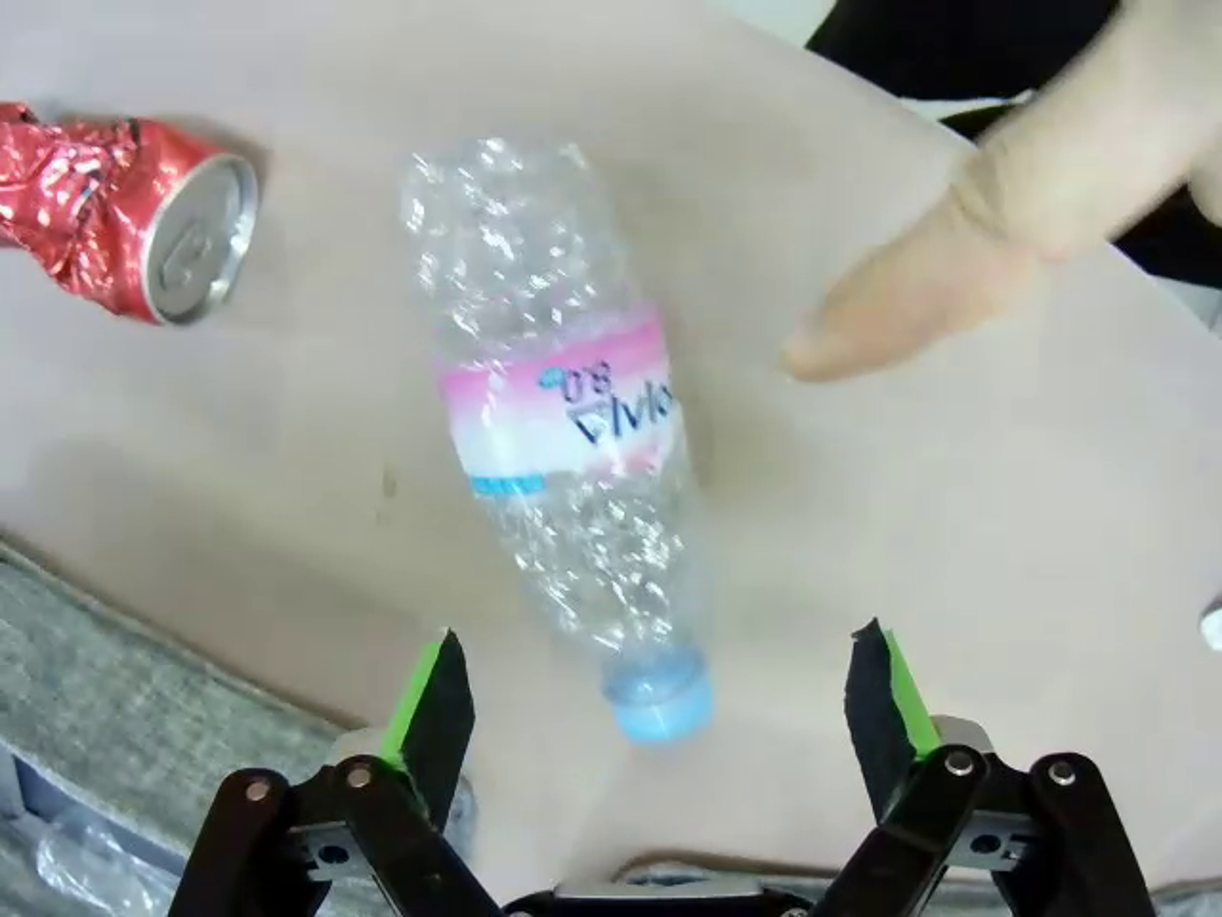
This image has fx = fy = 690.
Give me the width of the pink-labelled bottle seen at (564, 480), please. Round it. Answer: ~6 cm
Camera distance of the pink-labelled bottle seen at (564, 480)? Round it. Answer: ~16 cm
